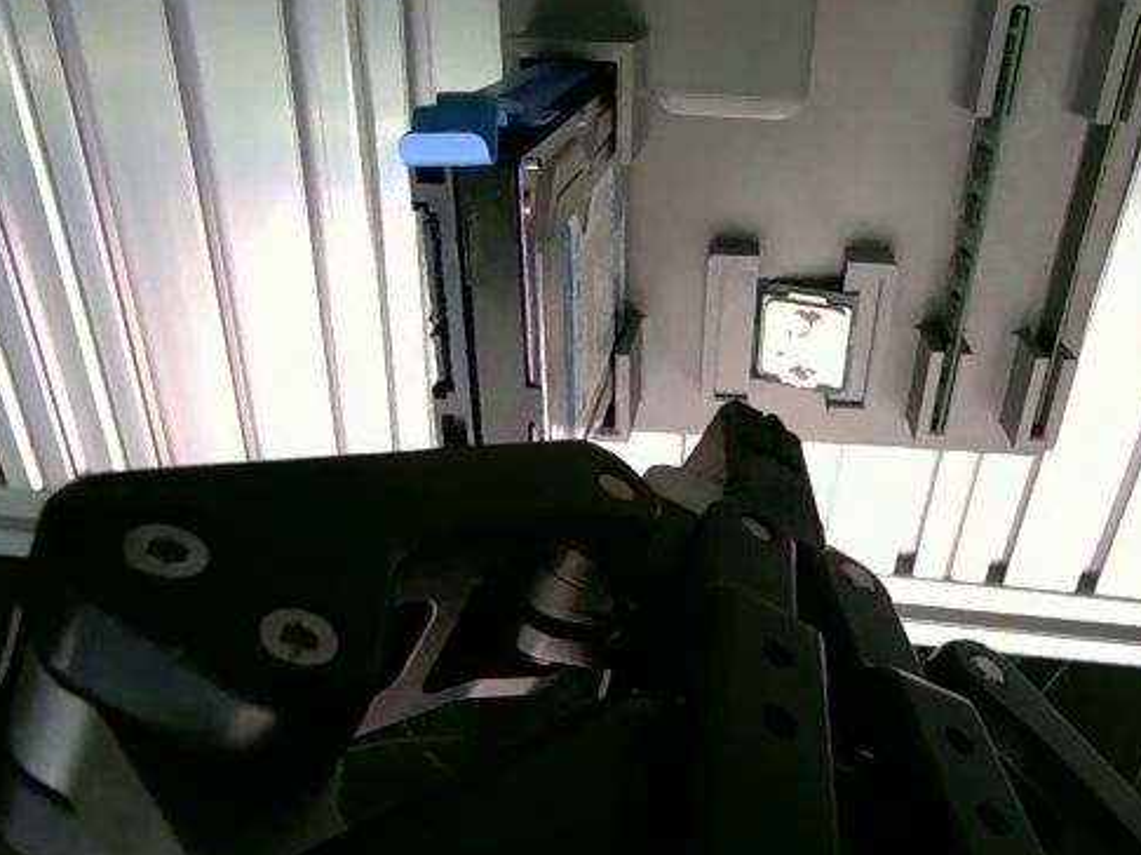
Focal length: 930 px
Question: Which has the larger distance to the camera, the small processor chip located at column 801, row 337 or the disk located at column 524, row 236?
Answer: The small processor chip

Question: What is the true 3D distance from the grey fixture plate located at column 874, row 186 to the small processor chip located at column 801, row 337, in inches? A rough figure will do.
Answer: Roughly 2 inches

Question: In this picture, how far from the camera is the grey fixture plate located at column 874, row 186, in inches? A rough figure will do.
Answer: Roughly 12 inches

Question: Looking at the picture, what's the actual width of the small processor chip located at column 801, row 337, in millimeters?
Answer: Roughly 34 millimeters

